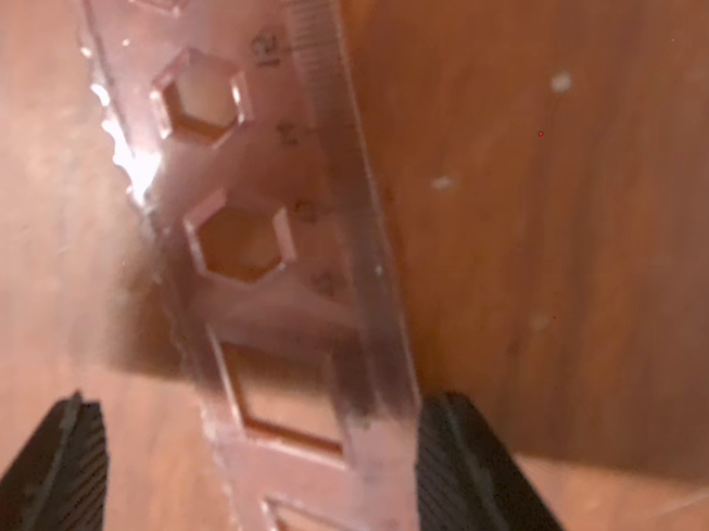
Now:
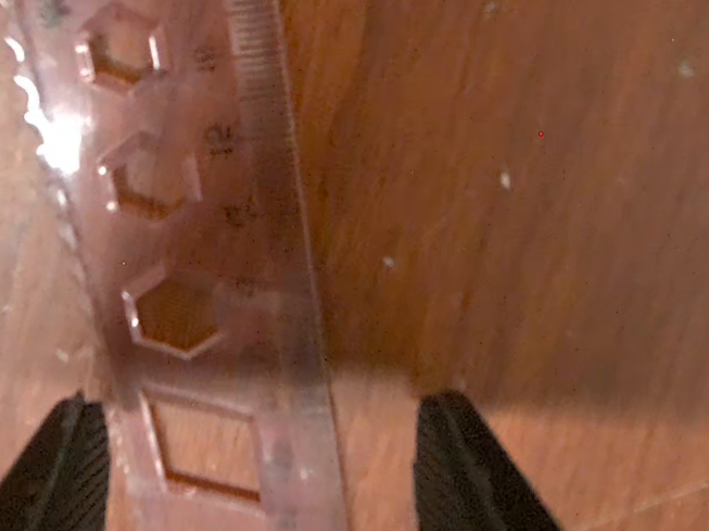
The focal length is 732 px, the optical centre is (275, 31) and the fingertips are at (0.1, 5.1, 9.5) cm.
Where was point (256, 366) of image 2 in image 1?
[325, 300]
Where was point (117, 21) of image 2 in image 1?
out of view
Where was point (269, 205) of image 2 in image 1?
[323, 120]
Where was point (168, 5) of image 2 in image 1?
out of view
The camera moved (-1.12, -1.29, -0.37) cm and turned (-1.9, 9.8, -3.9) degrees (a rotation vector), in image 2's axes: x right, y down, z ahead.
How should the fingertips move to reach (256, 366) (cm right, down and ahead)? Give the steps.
Match in image 1: (325, 300)
Lens distortion: small
With the camera's turn undone = (325, 300) rotated by (1.9, -9.8, 3.9) degrees = (182, 273)
Shift in y = 273 − 366 = -93 px
Pixels from centre = 273 − 31 = 242 px
Depth = (focal length × move down − pixels from centre × move ahead) / shift = (732 × (-1.29) − 242 × (-0.37)) / (-93) = (-944.28 − (-89.54)) / (-93) = -854.74 / (-93) = 9.2 cm
Right of the camera ≈ -0.2 cm
Down from the camera ≈ 3.9 cm
From the fingertips = (right, down, depth) − fingertips = (-0.2, 3.9, 9.2) − (0.1, 5.1, 9.5) = (-0.3, -1.2, -0.3) cm
Would the fingertips close on that exact spot? maybe
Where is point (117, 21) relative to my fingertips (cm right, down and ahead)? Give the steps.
Match in image 1: out of view, so can't triangulate
Depth by eye ≈ 8.5 cm
Right of the camera = (x − centre x) × depth / focal length = (117 − 275) × 8.5 / 732 = -1.8 cm
Down from the camera = (y − centre y) × depth / focal length = (21 − 31) × 8.5 / 732 = -0.1 cm
From the fingertips = (right, down, depth) − fingertips = (-1.8, -0.1, 8.5) − (0.1, 5.1, 9.5) = (-1.9, -5.2, -1.0) cm
Would the fingertips close on that exact spot? no
